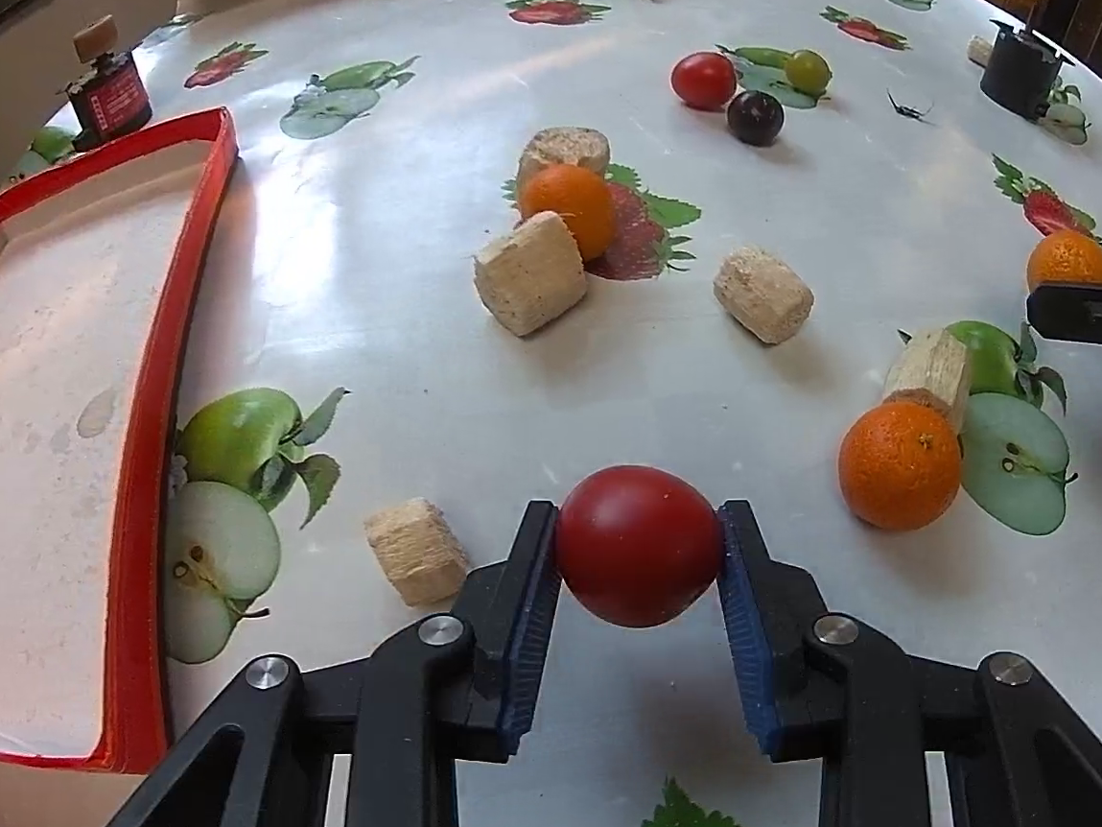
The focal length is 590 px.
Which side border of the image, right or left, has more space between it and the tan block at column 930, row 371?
left

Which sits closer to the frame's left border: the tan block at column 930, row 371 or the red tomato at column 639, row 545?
the red tomato

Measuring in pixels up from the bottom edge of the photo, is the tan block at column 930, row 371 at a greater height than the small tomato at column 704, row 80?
no

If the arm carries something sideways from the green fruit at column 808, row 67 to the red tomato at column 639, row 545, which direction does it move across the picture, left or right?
left

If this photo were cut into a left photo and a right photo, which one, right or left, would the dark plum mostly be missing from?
left

